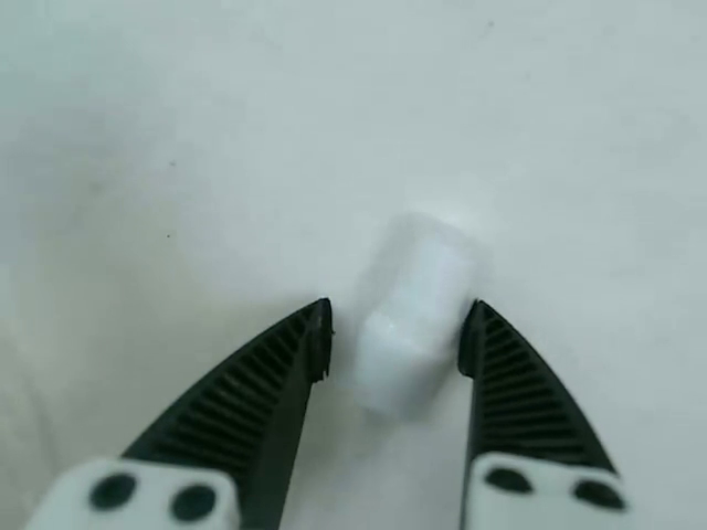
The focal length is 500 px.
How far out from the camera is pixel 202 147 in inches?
5.40

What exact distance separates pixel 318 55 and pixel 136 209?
0.219 ft

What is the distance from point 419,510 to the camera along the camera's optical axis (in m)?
0.159

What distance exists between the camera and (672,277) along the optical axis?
13.5 cm

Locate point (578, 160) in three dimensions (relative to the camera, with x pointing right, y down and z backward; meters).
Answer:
(0.056, -0.027, -0.131)

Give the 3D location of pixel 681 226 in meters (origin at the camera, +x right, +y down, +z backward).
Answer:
(0.083, -0.010, -0.132)

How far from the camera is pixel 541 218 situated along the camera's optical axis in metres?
0.135

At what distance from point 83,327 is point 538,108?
14.5 centimetres

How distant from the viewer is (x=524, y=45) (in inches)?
4.98

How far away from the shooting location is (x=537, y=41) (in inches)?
4.96

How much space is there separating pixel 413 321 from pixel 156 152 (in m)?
0.086

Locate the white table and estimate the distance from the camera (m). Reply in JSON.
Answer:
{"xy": [166, 134], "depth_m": 0.137}

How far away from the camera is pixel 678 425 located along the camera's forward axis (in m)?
0.144

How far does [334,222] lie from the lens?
0.139 metres
